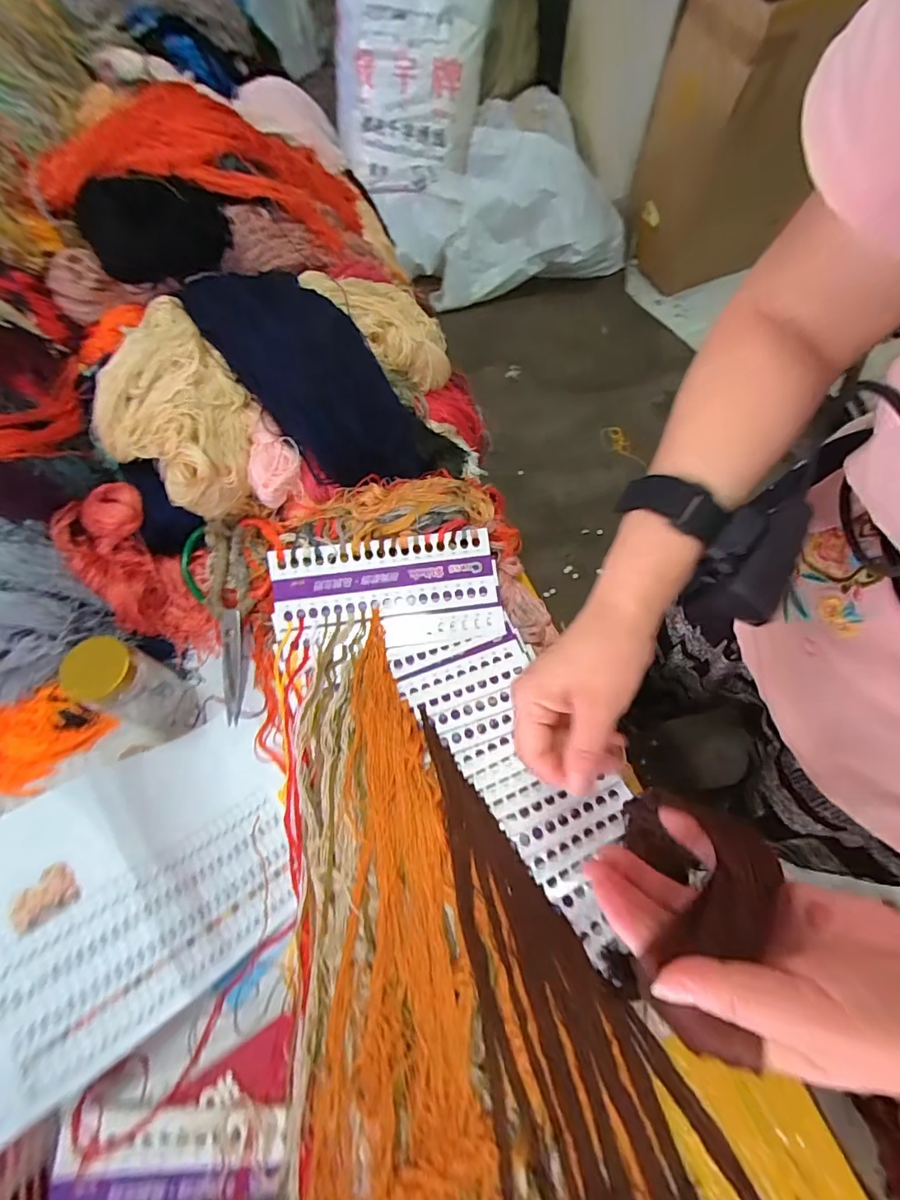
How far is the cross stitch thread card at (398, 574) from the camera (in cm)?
56.3
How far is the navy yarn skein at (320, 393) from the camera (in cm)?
55.8
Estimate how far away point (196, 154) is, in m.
0.550
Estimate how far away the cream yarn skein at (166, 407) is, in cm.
53.1
